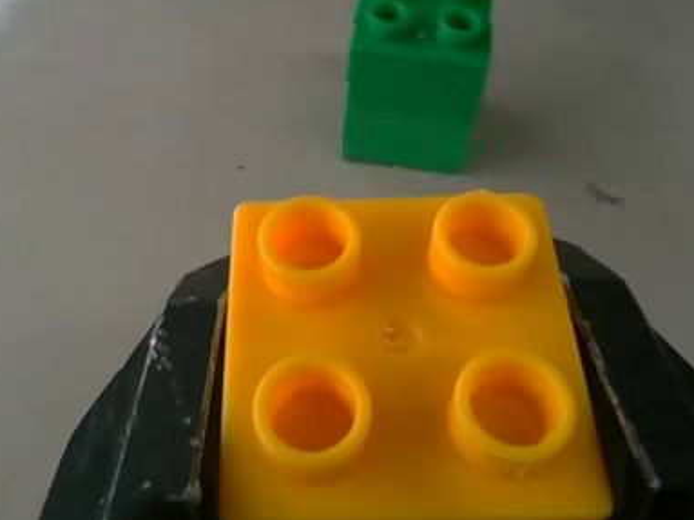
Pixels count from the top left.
Is it the case that the green cube at (419, 66) is closer to the camera than the yellow cube at (408, 379)? Answer yes or no.
No
Is it the case that the surface at (285, 207) is closer to the camera than the surface at (283, 169)? Answer yes or no.
Yes
Is it the case that the surface at (254, 430) is closer to the camera than the surface at (515, 171)? Answer yes or no.
Yes
Is it the case that the surface at (174, 194) is closer to the camera than the surface at (609, 372)? Answer yes or no.
No
what depth is the surface at (582, 363) at
7.2 centimeters or so.
Determine the distance from the yellow cube at (408, 379) to the green cube at (419, 66).
Roughly 10.5 centimeters in a straight line.
Tell me how far it is between the surface at (582, 363) and the surface at (285, 207).
Around 3.4 centimeters, point to point.
